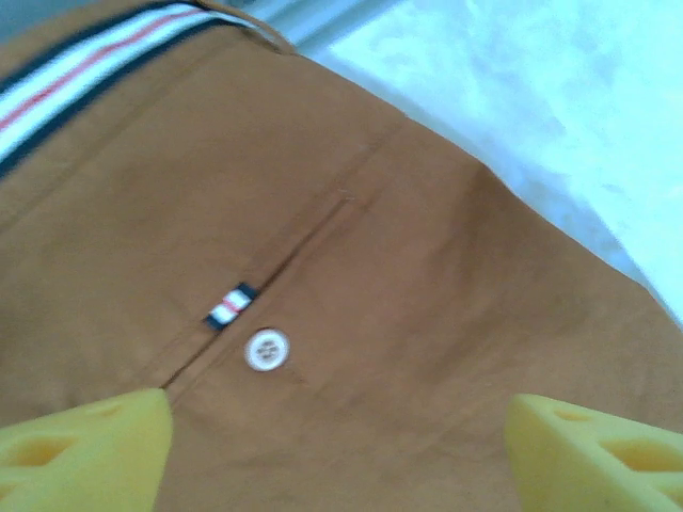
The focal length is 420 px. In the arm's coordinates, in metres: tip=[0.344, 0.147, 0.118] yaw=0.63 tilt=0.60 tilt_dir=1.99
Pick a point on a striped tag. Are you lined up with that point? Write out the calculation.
Striped tag: at (229, 305)
Going straight down, the gripper lands at: (312, 374)
Gap right in the image ≈ -0.029 m
Gap up in the image ≈ 0.025 m
Image right, in the arm's axes = (cos(yaw), sin(yaw)) = (cos(0.63), sin(0.63)) = (0.808, 0.589)
Image up, in the arm's axes = (-sin(yaw), cos(yaw)) = (-0.589, 0.808)
Move = gap right × image right + gap up × image up = -0.029 × (0.808, 0.589) + 0.025 × (-0.589, 0.808) = (-0.038, 0.003) m
New position = tip + move = (0.344, 0.147) + (-0.038, 0.003) = (0.306, 0.150) m
Distance to move = √((-0.038)² + 0.003²) = 0.038 m
Lined up (within 0.02 m)? 0.038 ≥ 0.02, so no
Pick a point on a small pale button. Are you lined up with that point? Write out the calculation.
Small pale button: at (267, 349)
Going straight down, the gripper lands at: (312, 374)
Gap right in the image ≈ -0.017 m
Gap up in the image ≈ 0.010 m
Image right, in the arm's axes = (cos(yaw), sin(yaw)) = (cos(0.63), sin(0.63)) = (0.808, 0.589)
Image up, in the arm's axes = (-sin(yaw), cos(yaw)) = (-0.589, 0.808)
Move = gap right × image right + gap up × image up = -0.017 × (0.808, 0.589) + 0.010 × (-0.589, 0.808) = (-0.020, -0.002) m
New position = tip + move = (0.344, 0.147) + (-0.020, -0.002) = (0.324, 0.145) m
Distance to move = √((-0.020)² + (-0.002)²) = 0.02010 m
Lined up (within 0.02 m)? 0.02010 ≥ 0.02, so no
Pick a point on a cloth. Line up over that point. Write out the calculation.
Cloth: at (448, 267)
Going straight down, the gripper lands at: (312, 374)
Gap right in the image ≈ 0.057 m
Gap up in the image ≈ 0.041 m
Image right, in the arm's axes = (cos(yaw), sin(yaw)) = (cos(0.63), sin(0.63)) = (0.808, 0.589)
Image up, in the arm's axes = (-sin(yaw), cos(yaw)) = (-0.589, 0.808)
Move = gap right × image right + gap up × image up = 0.057 × (0.808, 0.589) + 0.041 × (-0.589, 0.808) = (0.022, 0.067) m
New position = tip + move = (0.344, 0.147) + (0.022, 0.067) = (0.366, 0.214) m
Distance to move = √(0.022² + 0.067²) = 0.071 m
Lined up to begin with (within 0.02 m)? 0.071 ≥ 0.02, so no
